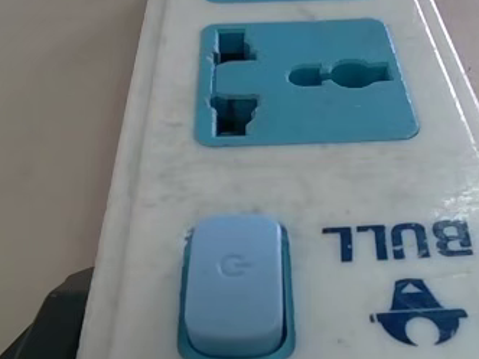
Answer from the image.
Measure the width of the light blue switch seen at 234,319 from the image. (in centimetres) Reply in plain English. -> For the light blue switch seen at 234,319, the width is 1.1 centimetres.
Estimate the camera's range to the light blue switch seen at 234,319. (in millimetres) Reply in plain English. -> The estimated depth of the light blue switch seen at 234,319 from the camera is 61 millimetres.
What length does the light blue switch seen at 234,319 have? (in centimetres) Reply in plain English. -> Measured end to end, the light blue switch seen at 234,319 is approximately 1.7 centimetres.
